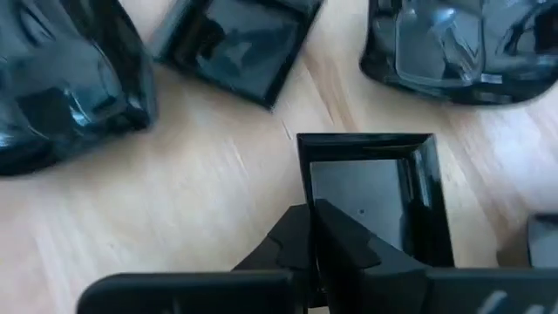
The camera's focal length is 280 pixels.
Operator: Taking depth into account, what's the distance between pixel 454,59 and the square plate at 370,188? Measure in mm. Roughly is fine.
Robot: ~63 millimeters
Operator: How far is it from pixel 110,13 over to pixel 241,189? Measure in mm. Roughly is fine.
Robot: ~88 millimeters
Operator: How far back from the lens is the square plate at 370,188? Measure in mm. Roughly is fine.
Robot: ~123 millimeters
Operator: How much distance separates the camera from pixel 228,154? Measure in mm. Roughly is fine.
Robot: ~127 millimeters
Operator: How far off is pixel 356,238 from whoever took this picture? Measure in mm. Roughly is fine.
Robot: ~72 millimeters
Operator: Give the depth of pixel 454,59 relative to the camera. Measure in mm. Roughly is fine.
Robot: ~115 millimeters
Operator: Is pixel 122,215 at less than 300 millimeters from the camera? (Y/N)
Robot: Y
